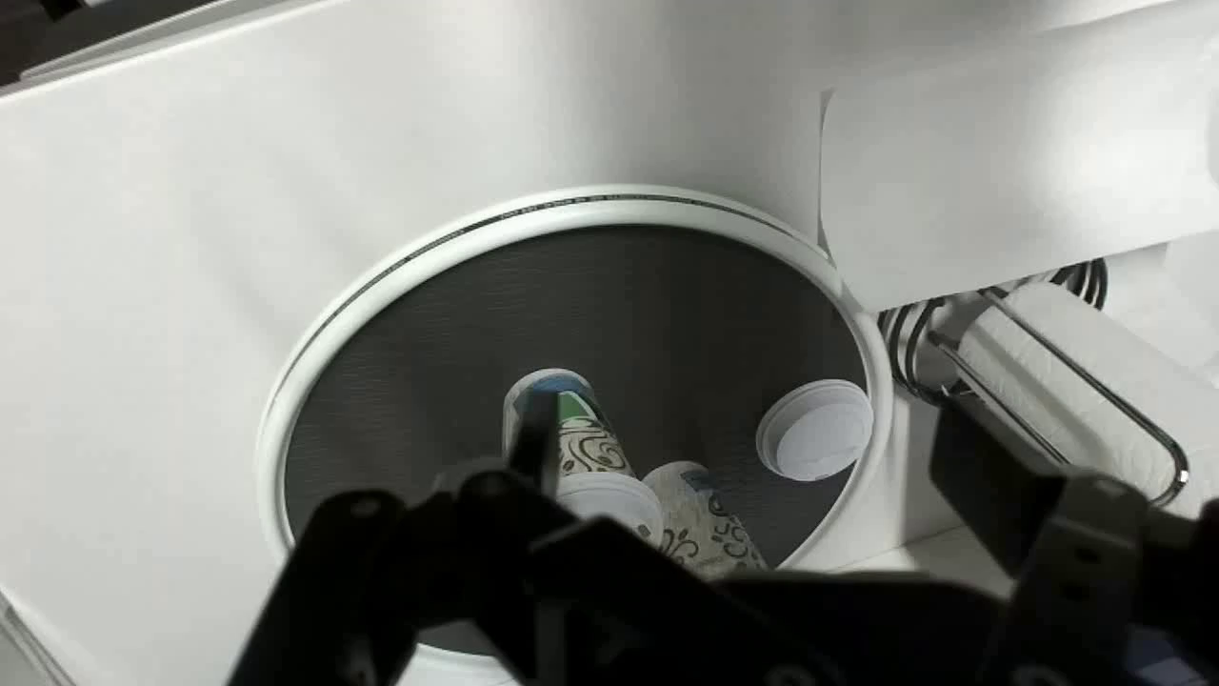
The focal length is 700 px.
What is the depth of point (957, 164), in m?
0.42
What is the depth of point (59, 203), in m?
0.33
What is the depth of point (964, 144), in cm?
41.2
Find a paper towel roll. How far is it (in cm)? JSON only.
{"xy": [1017, 160], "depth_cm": 42.0}
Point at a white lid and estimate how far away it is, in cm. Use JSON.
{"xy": [814, 430], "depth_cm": 50.9}
